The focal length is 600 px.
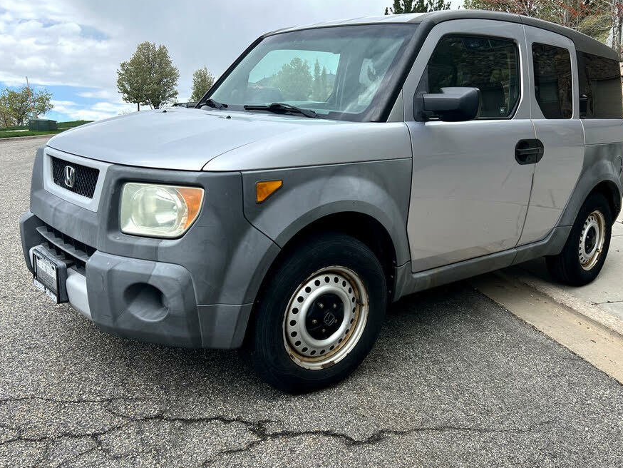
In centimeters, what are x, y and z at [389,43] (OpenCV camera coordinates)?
(43, -105, 330)

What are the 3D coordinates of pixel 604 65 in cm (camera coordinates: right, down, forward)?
(231, -133, 468)

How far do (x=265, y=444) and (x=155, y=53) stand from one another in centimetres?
8102

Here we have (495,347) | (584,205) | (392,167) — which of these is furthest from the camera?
(584,205)

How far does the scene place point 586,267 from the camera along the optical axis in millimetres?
4713

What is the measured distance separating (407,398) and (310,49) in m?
2.13

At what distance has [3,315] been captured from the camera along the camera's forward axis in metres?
3.85

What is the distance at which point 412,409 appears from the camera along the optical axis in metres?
2.88

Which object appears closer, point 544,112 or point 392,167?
point 392,167

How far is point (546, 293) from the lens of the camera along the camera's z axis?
4559 millimetres

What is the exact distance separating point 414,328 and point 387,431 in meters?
1.22

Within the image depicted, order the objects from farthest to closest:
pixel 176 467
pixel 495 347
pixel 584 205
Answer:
pixel 584 205, pixel 495 347, pixel 176 467

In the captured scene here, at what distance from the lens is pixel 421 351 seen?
11.5 feet

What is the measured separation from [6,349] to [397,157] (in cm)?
238

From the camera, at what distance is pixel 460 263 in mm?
3611

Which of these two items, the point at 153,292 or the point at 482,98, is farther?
the point at 482,98

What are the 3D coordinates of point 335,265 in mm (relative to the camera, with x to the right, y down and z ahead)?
(114, 150, 2857)

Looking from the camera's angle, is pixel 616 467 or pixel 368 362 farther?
pixel 368 362

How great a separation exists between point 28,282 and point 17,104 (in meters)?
74.6

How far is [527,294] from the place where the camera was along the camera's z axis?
4.61 meters

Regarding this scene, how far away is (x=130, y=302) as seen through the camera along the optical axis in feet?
8.53

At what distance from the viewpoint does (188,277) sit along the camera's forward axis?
249 cm

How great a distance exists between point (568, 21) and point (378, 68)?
18145 millimetres
